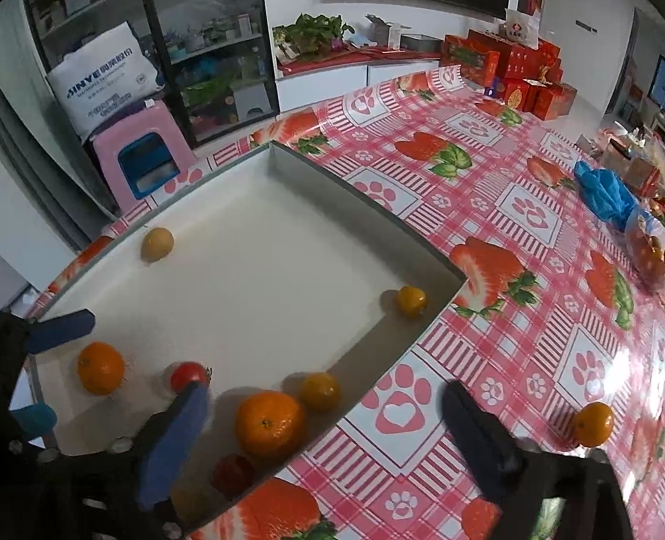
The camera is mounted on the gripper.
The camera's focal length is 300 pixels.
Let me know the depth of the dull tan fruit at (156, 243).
I'd estimate 21.0 centimeters.
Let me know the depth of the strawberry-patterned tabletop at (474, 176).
I'd estimate 29.3 centimeters.
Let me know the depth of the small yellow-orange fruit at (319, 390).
I'd estimate 15.0 centimeters.
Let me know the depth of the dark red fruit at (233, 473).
I'd estimate 12.3 centimeters.
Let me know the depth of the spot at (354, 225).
I'd estimate 23.3 centimeters.
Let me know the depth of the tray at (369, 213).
I'd estimate 21.8 centimeters.
